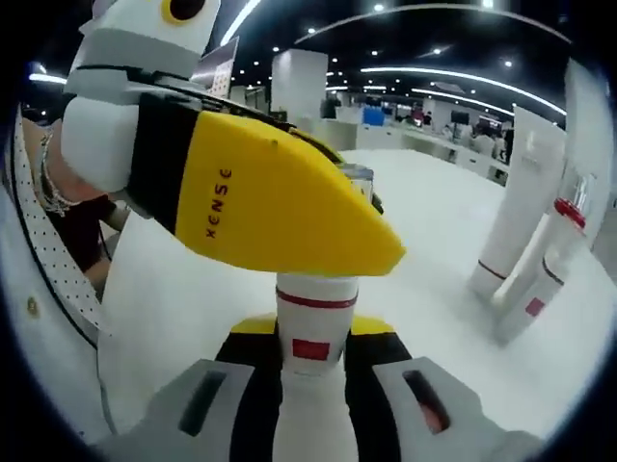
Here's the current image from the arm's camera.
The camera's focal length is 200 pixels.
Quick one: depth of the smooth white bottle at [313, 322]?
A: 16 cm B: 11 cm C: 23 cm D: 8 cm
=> D
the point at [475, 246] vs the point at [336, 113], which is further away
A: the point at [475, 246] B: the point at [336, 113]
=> B
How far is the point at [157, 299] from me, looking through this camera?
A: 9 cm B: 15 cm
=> B
